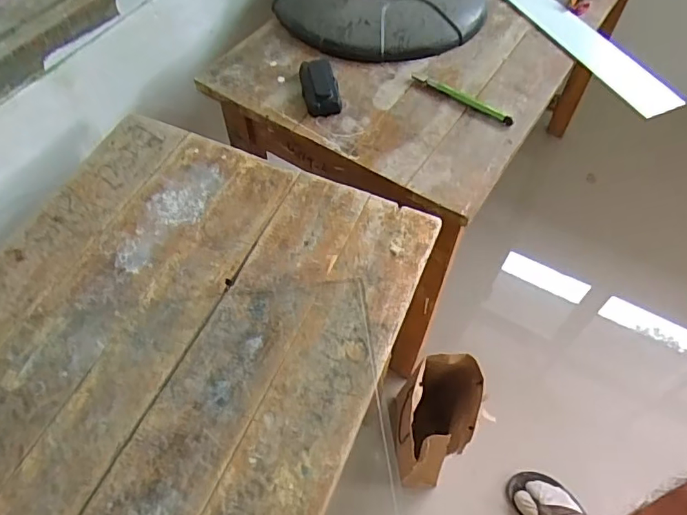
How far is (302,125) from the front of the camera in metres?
0.77

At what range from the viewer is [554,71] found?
0.84 metres

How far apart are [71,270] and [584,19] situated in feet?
3.26

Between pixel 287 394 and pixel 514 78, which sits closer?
pixel 287 394

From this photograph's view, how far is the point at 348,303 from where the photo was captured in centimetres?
57.6

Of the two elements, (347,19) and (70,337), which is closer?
(70,337)

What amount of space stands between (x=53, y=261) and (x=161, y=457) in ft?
0.90

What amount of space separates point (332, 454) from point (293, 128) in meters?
0.47

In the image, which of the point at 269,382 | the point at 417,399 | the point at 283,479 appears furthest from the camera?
the point at 417,399

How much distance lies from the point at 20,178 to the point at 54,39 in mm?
195

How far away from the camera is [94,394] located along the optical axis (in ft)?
1.70

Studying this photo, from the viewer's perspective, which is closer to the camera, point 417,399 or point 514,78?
point 514,78

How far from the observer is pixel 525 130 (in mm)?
768

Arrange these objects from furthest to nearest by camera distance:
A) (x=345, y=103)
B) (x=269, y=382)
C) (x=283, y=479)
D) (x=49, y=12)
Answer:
1. (x=345, y=103)
2. (x=49, y=12)
3. (x=269, y=382)
4. (x=283, y=479)

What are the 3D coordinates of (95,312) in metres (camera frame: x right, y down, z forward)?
(-0.270, 0.060, 0.570)

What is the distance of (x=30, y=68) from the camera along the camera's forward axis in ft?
2.15

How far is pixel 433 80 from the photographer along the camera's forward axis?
0.83 metres

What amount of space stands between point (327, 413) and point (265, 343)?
10.0 centimetres

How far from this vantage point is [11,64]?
63.0 centimetres

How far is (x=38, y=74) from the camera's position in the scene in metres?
0.67

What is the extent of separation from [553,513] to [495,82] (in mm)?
881

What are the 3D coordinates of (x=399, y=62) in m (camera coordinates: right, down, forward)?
(0.094, -0.324, 0.846)

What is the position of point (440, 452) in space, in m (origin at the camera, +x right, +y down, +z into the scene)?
(0.175, 0.352, 0.939)
